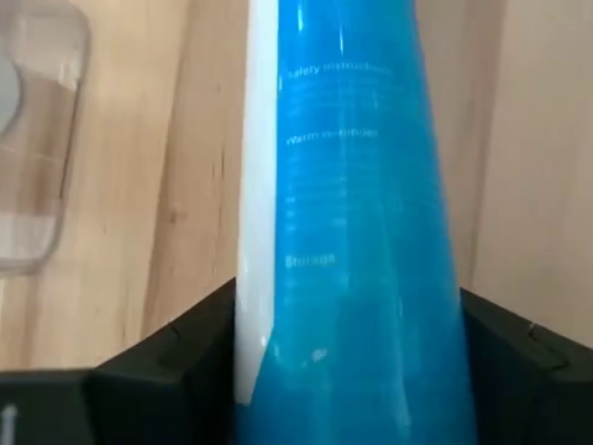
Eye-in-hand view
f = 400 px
Prompt: When you look at this photo, can you tell me which of the two, the point at [72, 137] or the point at [582, 99], is positioned farther away from the camera that took it?
1. the point at [582, 99]
2. the point at [72, 137]
Response: 2. the point at [72, 137]

Prompt: is the point at [111, 48] further away than 50 cm from cam
1. No
2. Yes
Response: 1. No

Prompt: The point at [111, 48] to the point at [222, 85], how far?
1. 2 cm
2. 7 cm
3. 3 cm
Response: 2. 7 cm

